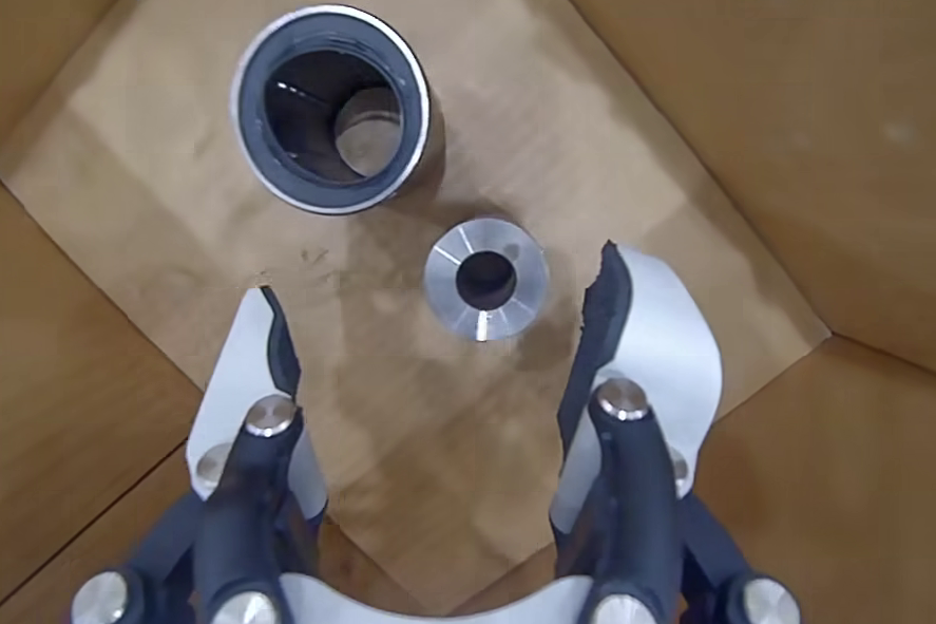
<question>What's the grasp width for the small silver metal bushing, in m? Number only.</question>
<answer>0.036</answer>
